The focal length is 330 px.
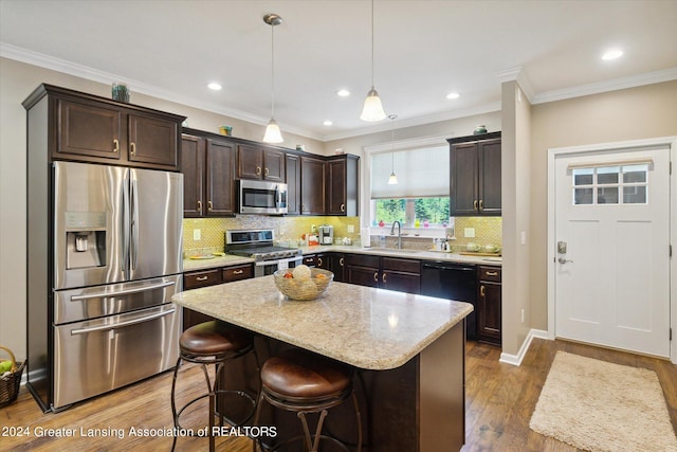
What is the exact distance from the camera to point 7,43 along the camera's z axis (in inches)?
107

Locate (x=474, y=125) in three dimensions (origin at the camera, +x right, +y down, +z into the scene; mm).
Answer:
(1815, -1342, 4465)

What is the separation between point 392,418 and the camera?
1.55 m

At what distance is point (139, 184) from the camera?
9.36ft

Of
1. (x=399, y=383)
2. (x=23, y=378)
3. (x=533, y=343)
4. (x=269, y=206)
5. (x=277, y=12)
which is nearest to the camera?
(x=399, y=383)

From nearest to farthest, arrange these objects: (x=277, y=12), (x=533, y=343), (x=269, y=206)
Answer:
1. (x=277, y=12)
2. (x=533, y=343)
3. (x=269, y=206)

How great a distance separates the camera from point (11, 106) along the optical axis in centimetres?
281

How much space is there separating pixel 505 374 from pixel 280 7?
3541mm

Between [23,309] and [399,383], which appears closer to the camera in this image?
[399,383]

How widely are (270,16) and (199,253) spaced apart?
2.84 m

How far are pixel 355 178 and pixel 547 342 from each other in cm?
349

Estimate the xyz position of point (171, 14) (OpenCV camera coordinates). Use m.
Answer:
(-1.18, -1.49, 2.36)

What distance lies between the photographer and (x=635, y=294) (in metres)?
3.49

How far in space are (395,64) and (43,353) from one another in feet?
12.6

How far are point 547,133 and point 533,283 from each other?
1757mm

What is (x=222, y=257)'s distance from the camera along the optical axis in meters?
4.01

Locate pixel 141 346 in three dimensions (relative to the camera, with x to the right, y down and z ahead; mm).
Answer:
(-1715, 1048, 2906)

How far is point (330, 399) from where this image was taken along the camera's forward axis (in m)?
1.43

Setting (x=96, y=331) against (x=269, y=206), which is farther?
(x=269, y=206)

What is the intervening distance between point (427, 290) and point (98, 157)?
3662 millimetres

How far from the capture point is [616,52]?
289cm

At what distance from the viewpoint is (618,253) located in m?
3.56

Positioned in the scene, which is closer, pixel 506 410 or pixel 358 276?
pixel 506 410
